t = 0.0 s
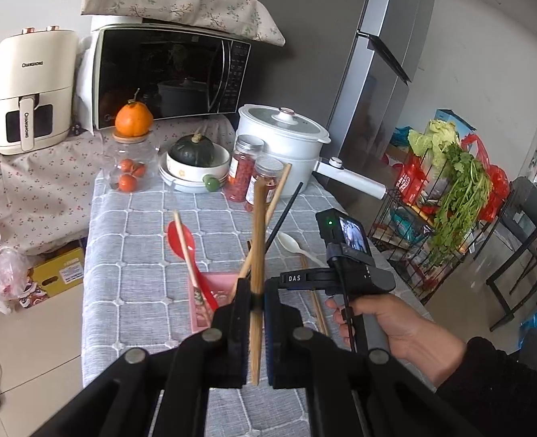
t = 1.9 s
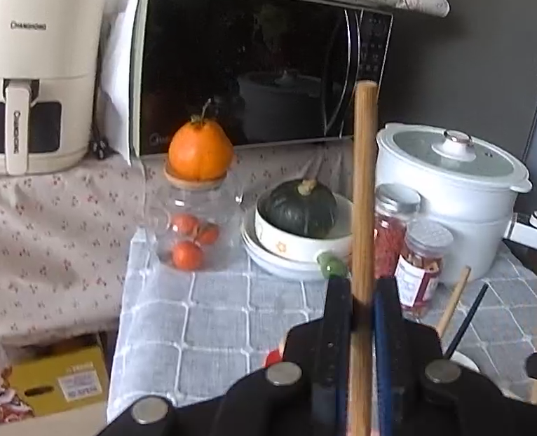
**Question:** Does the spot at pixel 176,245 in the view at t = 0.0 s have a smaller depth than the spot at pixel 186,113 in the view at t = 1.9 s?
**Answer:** yes

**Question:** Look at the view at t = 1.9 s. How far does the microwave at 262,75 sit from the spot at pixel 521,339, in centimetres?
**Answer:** 53.3 centimetres

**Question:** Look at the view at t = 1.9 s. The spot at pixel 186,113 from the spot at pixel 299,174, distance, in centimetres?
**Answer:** 27.6 centimetres

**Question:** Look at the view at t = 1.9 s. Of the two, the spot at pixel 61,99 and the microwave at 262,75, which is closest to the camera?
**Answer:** the spot at pixel 61,99

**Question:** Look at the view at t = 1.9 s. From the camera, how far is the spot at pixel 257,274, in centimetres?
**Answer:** 58.4 centimetres

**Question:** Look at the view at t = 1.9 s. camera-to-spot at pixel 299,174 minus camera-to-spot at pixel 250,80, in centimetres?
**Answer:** 17.1 centimetres

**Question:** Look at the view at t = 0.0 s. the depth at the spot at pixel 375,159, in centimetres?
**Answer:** 128.1 centimetres

